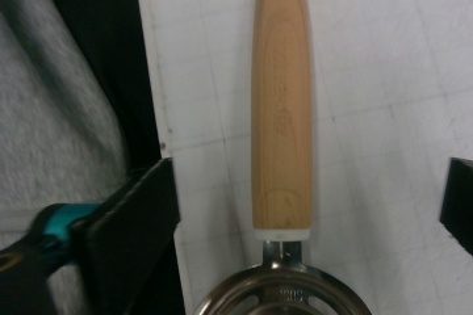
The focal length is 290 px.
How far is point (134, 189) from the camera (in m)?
0.072
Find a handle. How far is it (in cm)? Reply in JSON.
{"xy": [281, 71], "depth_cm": 11.1}
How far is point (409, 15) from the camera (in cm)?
12.7
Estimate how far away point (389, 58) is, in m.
0.124
